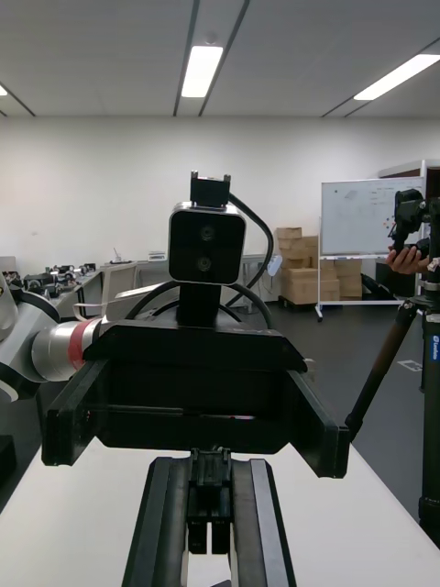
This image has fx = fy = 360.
3D distance between the spot at [30, 424] and the spot at [102, 416] (m): 2.571
3D distance between the spot at [422, 220] and the spot at [379, 560] (m): 0.772
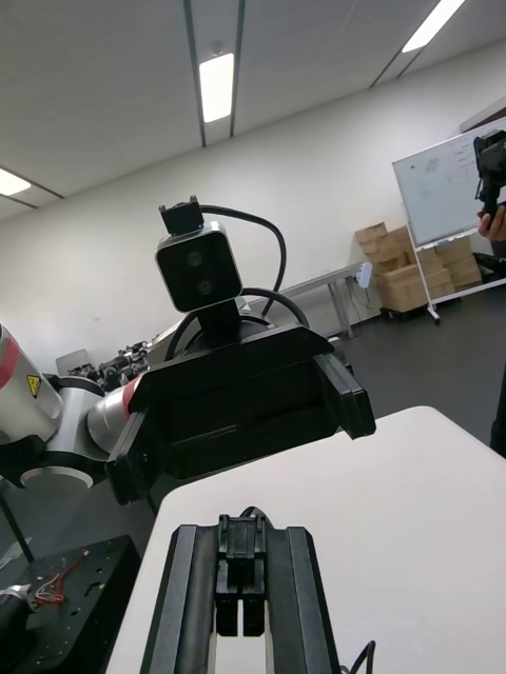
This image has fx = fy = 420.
3D distance between the spot at [147, 566] and the spot at [331, 302] (m): 4.824
3D distance between the spot at [73, 136] and the spot at [429, 338] (m): 3.758
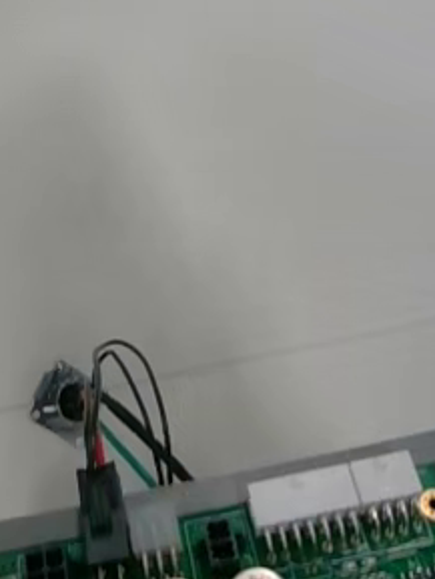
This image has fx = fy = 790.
3D distance between the spot at [3, 101] and the spot at [389, 185] (m): 0.301
3D distance between the spot at [135, 567] and the spot at [21, 375] (m): 0.239
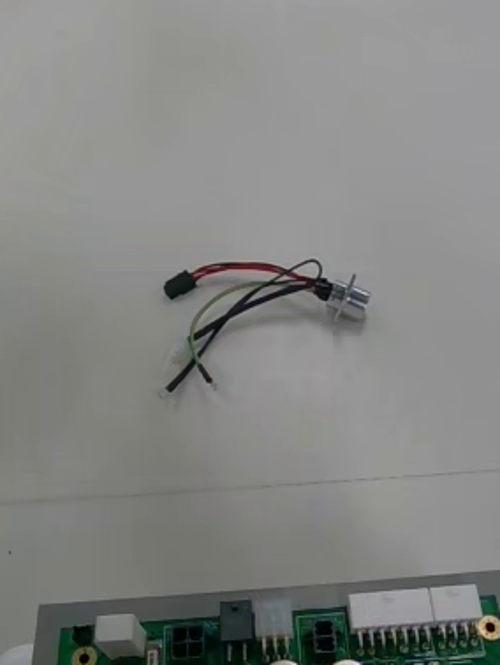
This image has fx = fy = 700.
3D distance between the spot at [323, 590] and the spot at [402, 6] (m): 0.830
3D distance between the spot at [7, 14] and the spot at [95, 168] (m): 0.380
